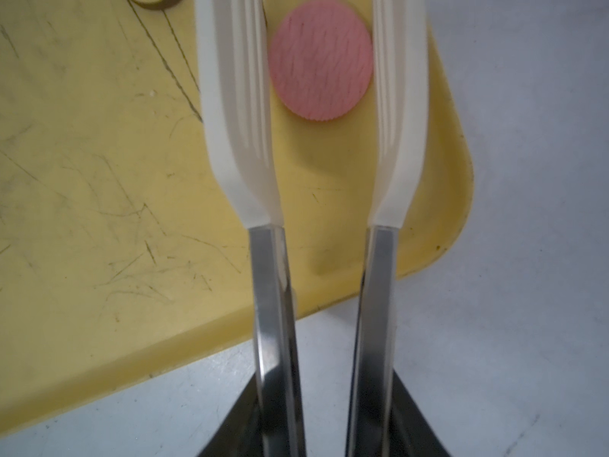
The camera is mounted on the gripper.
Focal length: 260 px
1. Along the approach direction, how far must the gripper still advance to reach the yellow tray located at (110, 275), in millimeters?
Roughly 34mm ahead of the tips.
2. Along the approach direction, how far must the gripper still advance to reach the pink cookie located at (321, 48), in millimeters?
Roughly 54mm ahead of the tips.
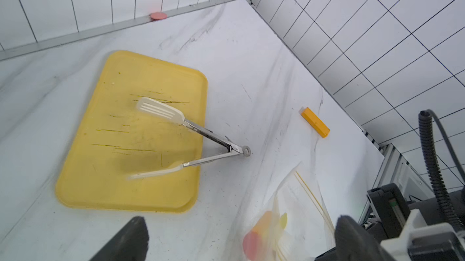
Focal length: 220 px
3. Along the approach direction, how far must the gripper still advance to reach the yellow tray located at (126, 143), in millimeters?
Roughly 268mm ahead of the tips.
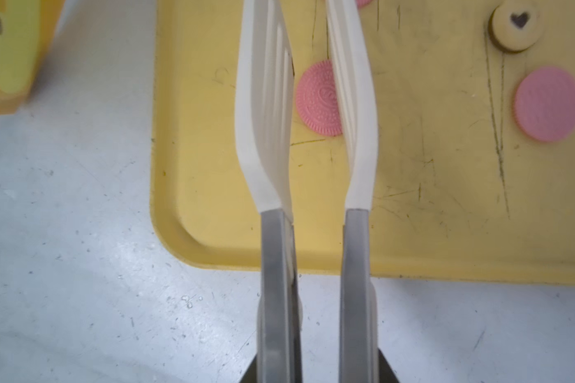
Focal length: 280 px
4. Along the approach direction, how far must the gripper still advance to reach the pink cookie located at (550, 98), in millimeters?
Roughly 121mm ahead of the tips.
